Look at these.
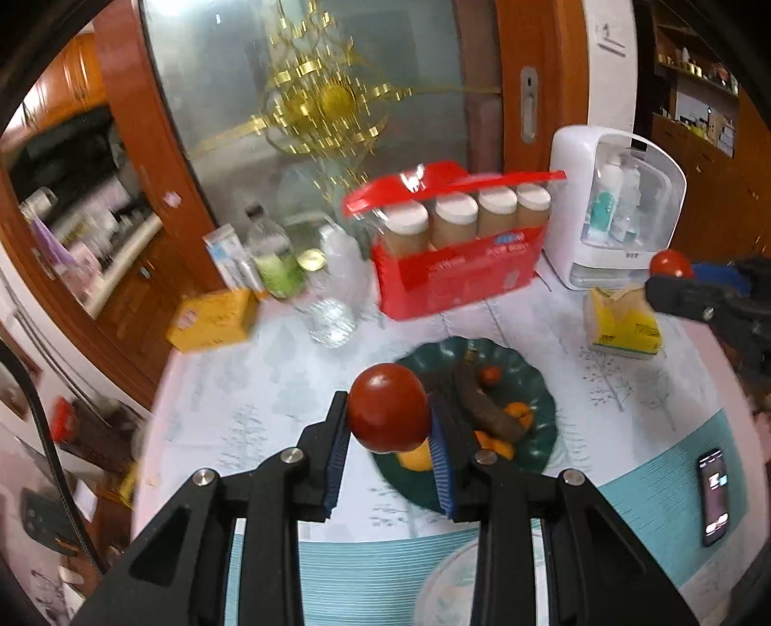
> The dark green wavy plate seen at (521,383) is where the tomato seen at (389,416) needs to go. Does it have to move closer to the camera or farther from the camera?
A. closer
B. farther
B
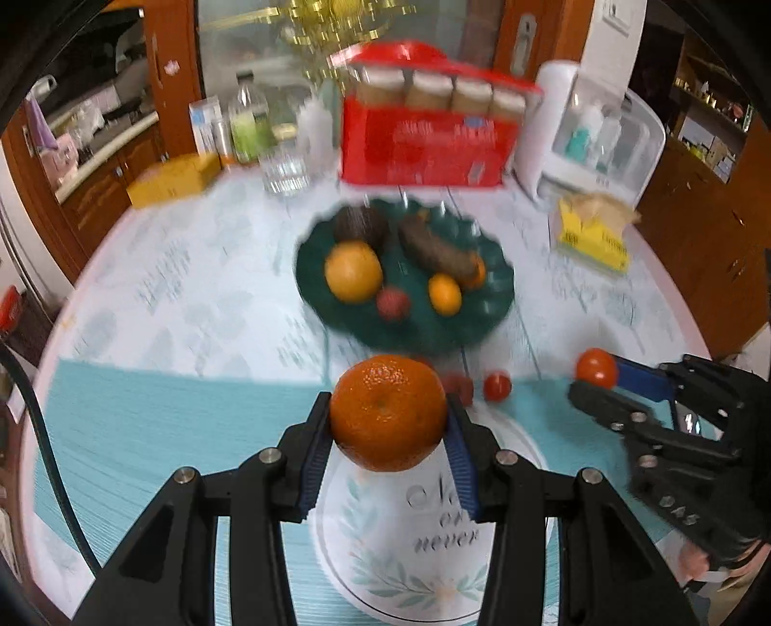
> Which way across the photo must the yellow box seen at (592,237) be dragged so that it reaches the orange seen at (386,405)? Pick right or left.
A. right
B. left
B
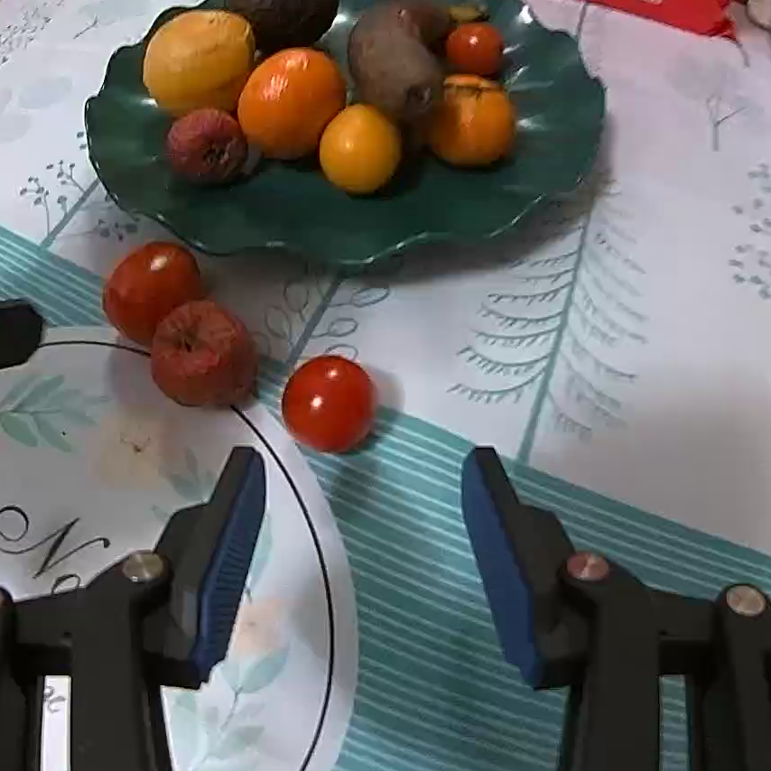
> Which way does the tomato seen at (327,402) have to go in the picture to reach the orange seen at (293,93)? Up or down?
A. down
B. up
B
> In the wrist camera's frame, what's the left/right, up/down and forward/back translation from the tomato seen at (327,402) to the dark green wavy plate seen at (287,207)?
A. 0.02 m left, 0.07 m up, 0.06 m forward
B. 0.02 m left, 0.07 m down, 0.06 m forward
A
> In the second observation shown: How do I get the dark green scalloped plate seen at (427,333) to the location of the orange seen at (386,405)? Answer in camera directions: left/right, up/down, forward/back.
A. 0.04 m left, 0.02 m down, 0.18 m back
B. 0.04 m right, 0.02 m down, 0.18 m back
A
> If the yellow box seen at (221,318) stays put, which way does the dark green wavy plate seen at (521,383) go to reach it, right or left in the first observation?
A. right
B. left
B
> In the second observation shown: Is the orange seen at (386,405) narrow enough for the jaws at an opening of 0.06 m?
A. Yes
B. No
A
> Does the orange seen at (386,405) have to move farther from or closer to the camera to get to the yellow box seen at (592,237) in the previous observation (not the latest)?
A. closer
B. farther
B
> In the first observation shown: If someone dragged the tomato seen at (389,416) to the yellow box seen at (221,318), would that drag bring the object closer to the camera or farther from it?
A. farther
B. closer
A
